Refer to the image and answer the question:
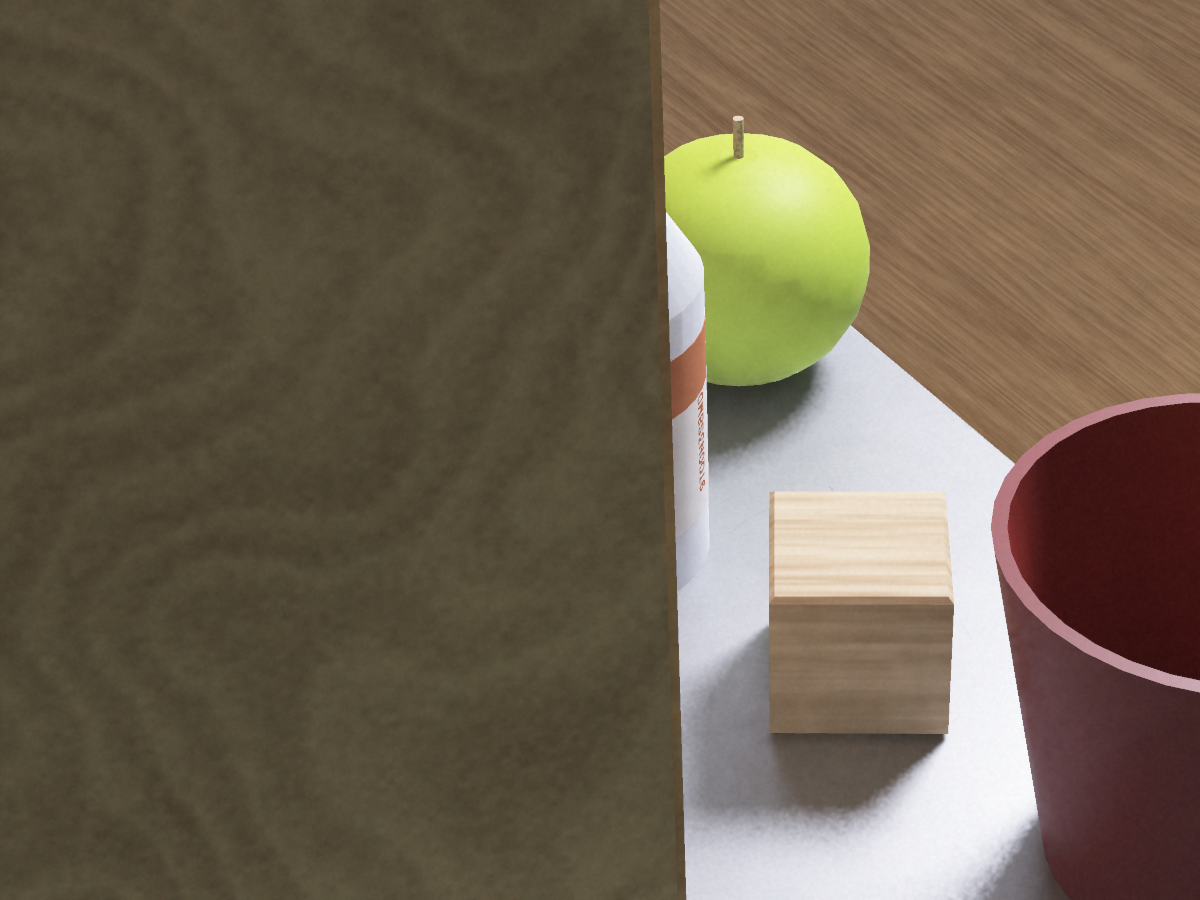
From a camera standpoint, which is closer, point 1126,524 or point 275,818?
point 275,818

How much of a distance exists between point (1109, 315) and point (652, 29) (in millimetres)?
1567

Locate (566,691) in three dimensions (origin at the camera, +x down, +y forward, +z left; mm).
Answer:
(37, 435, 5)

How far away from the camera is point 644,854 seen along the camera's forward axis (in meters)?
0.461

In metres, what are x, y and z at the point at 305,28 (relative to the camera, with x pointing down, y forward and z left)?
(-0.053, 0.358, 0.037)

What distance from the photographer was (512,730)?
43.7 centimetres

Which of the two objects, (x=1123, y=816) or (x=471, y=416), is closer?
(x=471, y=416)

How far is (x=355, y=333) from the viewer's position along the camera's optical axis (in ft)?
1.268

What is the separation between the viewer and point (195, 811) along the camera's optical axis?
42.7 centimetres

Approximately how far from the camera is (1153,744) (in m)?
0.491

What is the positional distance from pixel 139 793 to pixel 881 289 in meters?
1.555

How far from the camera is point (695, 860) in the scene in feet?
1.829

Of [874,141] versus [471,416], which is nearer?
[471,416]

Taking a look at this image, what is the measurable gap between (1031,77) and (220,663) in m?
1.833

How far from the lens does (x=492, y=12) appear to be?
0.365 m

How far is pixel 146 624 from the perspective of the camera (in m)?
0.405

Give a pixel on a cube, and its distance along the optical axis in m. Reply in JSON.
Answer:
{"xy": [859, 612], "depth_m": 0.564}

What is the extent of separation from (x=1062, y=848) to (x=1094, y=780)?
1.24 inches
